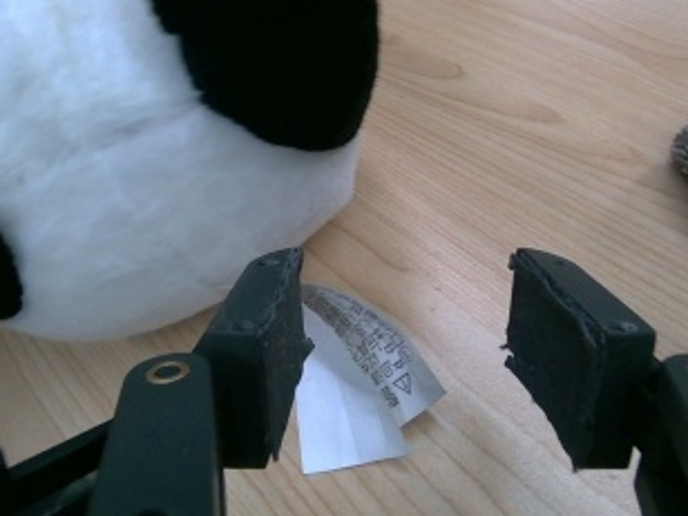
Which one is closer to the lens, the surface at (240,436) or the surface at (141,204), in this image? the surface at (240,436)
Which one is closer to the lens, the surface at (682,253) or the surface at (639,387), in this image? the surface at (639,387)
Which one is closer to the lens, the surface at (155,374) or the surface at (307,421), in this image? the surface at (155,374)
